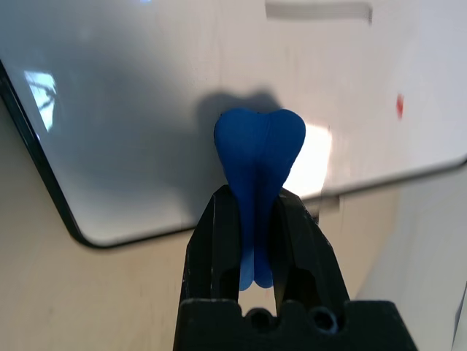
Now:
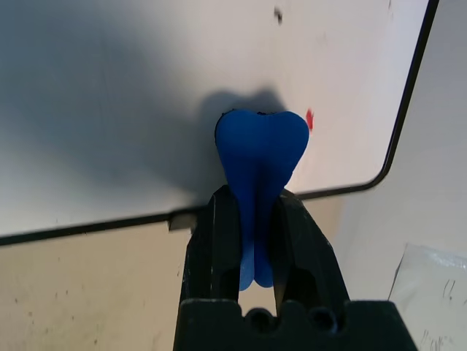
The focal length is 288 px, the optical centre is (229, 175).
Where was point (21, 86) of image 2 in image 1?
[150, 116]
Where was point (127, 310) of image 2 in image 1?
hidden
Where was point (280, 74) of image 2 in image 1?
[355, 79]
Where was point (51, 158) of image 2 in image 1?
[170, 171]
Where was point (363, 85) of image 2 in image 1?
[432, 78]
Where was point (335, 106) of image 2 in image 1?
[406, 101]
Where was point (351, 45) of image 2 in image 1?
[419, 44]
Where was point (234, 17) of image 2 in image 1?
[314, 37]
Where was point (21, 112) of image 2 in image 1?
[150, 136]
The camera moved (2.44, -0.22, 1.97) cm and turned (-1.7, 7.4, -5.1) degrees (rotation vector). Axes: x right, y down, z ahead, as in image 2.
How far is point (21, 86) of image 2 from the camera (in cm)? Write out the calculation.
In image 1: (150, 116)
Lens distortion: small
Without the rotation = (150, 116) rotated by (1.7, -7.4, 5.1) degrees = (114, 95)
Disparity in x = 114 - 21 = 93 px
Pixels from centre = 114 - 229 = -115 px
Depth = (focal length * move right - pixels from centre * move ahead) / disparity = (288 * 2.44 - (-115) * 1.97) / 93 = (702.72 - (-226.55)) / 93 = 929.27 / 93 = 10.0 cm
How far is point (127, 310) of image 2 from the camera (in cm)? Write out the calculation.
In image 1: hidden, so can't triangulate
Depth ≈ 19.5 cm
